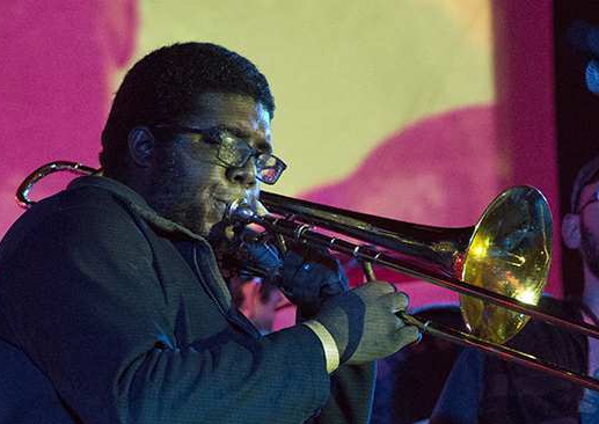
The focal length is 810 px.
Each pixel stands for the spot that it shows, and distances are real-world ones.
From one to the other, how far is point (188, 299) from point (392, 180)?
64.4 inches

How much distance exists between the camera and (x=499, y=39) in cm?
336

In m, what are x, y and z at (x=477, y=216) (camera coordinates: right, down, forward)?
(0.71, 0.02, 3.25)

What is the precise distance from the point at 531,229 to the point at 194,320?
42.1 inches

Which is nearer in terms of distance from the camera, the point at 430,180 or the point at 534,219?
the point at 534,219

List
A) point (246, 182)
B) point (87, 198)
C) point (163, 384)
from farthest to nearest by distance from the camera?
point (246, 182) → point (87, 198) → point (163, 384)

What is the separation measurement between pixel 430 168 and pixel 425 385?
0.85m

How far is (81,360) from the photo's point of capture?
146 centimetres

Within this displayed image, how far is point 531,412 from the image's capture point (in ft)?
9.77

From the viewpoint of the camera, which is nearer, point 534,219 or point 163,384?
point 163,384

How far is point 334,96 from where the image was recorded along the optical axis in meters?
3.27

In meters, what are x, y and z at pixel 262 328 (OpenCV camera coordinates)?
(-0.14, 0.45, 3.14)

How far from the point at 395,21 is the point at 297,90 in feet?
1.62

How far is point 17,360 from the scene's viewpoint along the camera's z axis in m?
1.62

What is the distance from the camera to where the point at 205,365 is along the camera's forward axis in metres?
1.52

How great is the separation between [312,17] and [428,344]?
138 centimetres

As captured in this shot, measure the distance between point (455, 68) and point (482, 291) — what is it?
1.53m

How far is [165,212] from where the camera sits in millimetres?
2088

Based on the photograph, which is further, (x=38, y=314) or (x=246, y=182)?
(x=246, y=182)

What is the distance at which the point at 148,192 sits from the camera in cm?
211

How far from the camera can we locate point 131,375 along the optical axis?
145cm

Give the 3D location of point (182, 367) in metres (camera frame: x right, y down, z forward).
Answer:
(-0.22, 0.29, 1.50)

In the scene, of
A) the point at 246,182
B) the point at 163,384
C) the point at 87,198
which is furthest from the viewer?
the point at 246,182
